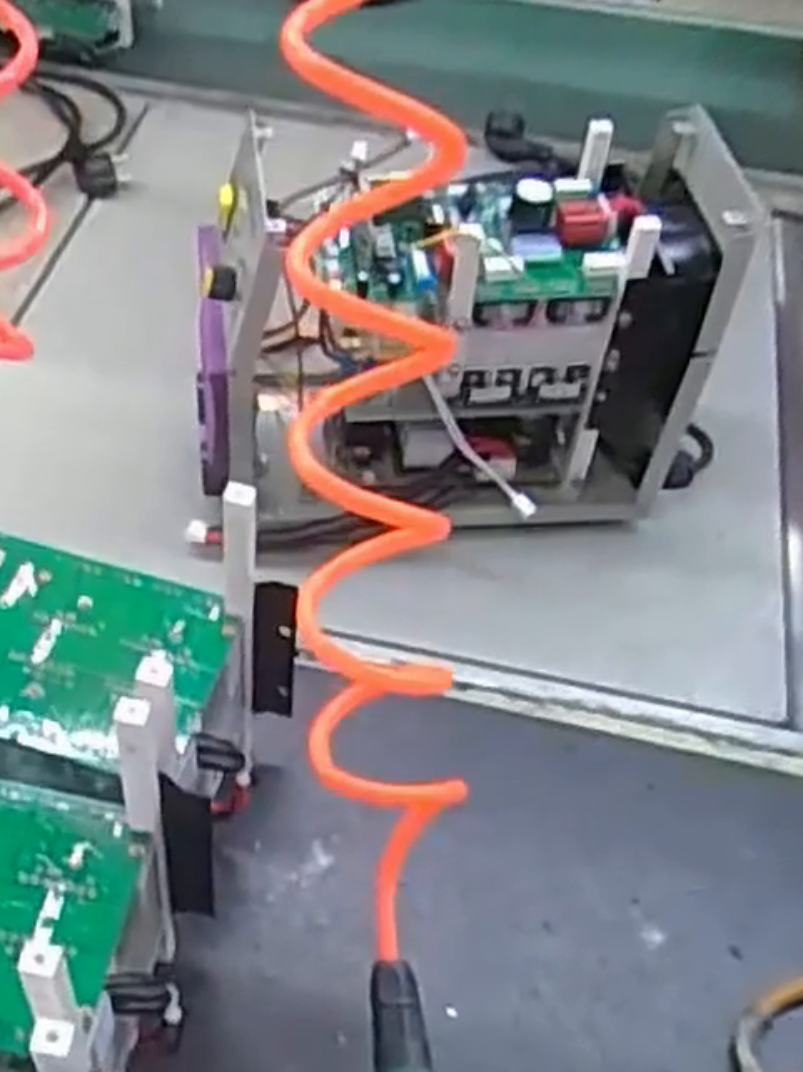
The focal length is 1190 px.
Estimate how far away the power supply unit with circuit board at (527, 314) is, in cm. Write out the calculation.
Endpoints: (194, 239), (759, 239)
True size ~ 36.7 cm
Apparent size = 759 - 194 = 565 px
Depth = focal length * true size / apparent size = 1190 * 36.7 / 565 = 77.3 cm
